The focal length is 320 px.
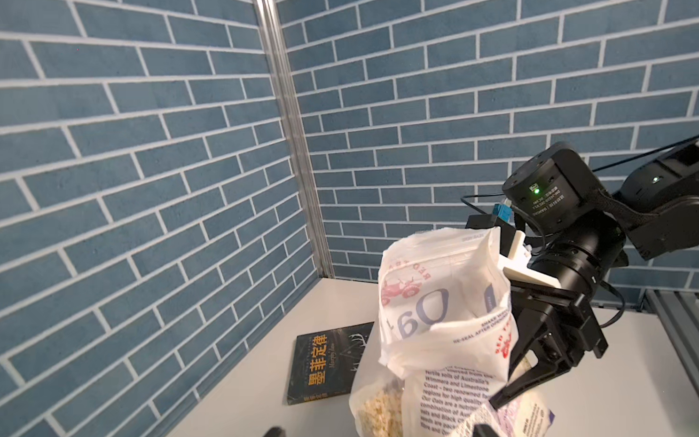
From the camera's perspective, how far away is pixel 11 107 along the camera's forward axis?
0.378 meters

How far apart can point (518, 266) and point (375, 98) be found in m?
0.518

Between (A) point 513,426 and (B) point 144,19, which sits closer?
(A) point 513,426

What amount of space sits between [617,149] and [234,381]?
0.757m

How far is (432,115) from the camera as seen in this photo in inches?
24.98

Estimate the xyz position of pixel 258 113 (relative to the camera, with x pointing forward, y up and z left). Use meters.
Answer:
(0.679, 0.193, 0.178)

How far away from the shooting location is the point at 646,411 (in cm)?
35.3

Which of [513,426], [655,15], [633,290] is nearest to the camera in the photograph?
[513,426]

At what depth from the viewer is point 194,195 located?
55.4cm

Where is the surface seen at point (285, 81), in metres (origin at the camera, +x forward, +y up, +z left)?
(0.726, 0.270, 0.133)

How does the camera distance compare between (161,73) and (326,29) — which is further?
(326,29)

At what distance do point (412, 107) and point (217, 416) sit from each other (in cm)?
61.7

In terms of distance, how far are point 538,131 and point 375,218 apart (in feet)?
1.255

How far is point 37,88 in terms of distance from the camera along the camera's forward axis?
39.7 cm

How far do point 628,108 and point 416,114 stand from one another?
1.160 ft

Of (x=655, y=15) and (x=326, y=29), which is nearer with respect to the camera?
(x=655, y=15)

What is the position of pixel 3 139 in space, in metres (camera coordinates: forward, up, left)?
(0.372, 0.075, 0.352)

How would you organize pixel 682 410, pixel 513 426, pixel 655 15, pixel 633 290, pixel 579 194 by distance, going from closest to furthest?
pixel 513 426, pixel 579 194, pixel 682 410, pixel 655 15, pixel 633 290

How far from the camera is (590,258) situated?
261 mm

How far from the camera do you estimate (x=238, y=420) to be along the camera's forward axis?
476 mm

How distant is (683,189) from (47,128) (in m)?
0.629

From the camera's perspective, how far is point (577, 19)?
19.02 inches

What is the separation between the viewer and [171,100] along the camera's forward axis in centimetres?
52.6
